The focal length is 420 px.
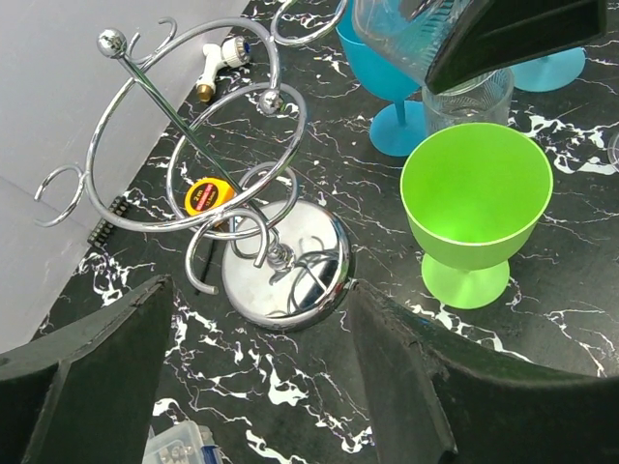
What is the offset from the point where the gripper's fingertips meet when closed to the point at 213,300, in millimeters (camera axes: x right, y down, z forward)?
(-91, 58, 319)

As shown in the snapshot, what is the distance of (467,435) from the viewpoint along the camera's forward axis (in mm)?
66

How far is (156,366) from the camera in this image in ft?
0.41

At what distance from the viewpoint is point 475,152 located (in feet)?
0.94

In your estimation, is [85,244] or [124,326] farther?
[85,244]

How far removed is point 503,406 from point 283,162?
19.1cm

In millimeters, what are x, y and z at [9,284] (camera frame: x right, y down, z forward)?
(-372, 65, 477)

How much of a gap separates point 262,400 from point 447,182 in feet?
0.87

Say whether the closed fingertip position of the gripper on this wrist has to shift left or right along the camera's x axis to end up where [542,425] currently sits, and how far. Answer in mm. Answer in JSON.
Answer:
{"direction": "right", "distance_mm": 46}

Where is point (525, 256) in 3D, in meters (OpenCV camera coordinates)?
(0.192, 0.022, 0.395)

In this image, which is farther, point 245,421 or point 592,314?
point 245,421

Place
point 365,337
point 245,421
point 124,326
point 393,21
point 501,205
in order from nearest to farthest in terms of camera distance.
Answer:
point 124,326 → point 365,337 → point 393,21 → point 501,205 → point 245,421

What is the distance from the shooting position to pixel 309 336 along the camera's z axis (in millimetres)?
419

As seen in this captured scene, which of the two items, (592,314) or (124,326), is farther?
(592,314)

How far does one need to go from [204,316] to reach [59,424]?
40.8 centimetres

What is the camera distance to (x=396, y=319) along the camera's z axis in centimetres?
10.4

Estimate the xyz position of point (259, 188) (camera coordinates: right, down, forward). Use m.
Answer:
(-0.027, -0.023, 0.225)

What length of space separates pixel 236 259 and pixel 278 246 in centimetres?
5.4

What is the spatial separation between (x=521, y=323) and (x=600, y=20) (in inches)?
9.66

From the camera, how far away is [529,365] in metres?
0.08

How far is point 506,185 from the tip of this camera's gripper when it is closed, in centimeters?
21.5

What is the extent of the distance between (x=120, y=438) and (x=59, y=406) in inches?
1.38

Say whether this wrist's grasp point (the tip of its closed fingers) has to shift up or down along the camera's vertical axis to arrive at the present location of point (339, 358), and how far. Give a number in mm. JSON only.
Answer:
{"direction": "down", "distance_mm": 101}

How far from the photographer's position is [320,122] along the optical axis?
52.8cm

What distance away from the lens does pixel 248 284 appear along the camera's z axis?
44.0cm

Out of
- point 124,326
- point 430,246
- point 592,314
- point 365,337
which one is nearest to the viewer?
point 124,326

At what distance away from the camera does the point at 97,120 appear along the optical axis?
1.683 ft
